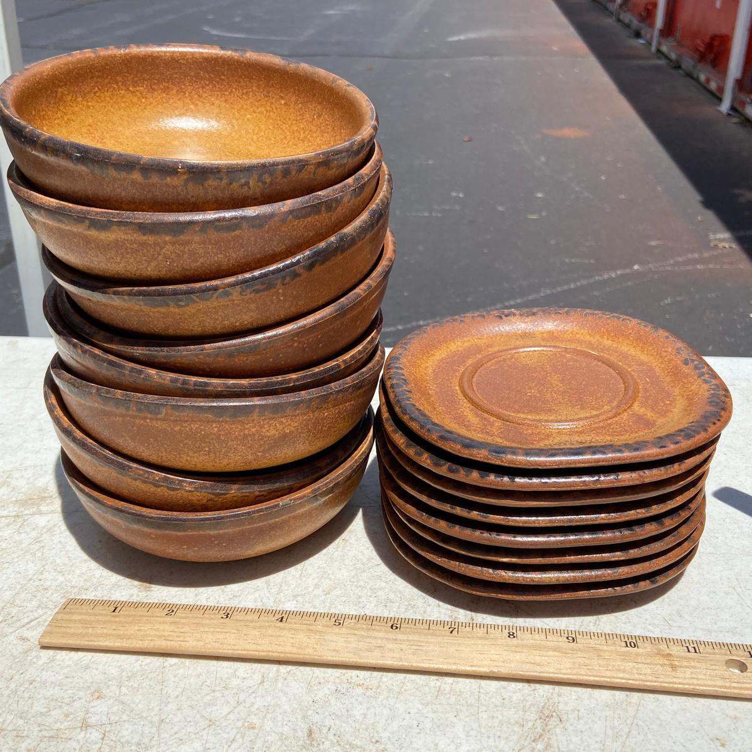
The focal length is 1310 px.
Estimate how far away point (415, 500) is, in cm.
52.8
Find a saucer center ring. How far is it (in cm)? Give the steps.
Pixel: (548, 386)
Edges: (459, 383), (637, 390)
Apparent size = √((637 - 459)² + (390 - 383)²) = 178 px
Physical size ≈ 7.5 cm
Distance from the camera = focal length · physical size / apparent size = 1310 · 7.5 / 178 = 55.2 cm
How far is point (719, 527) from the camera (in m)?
0.582
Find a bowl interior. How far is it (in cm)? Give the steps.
Pixel: (189, 104)
Edges: (12, 94), (364, 116)
Apparent size = √((364 - 12)² + (116 - 94)²) = 353 px
Physical size ≈ 15.6 cm
Distance from the camera = focal length · physical size / apparent size = 1310 · 15.6 / 353 = 57.9 cm
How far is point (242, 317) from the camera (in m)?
0.485
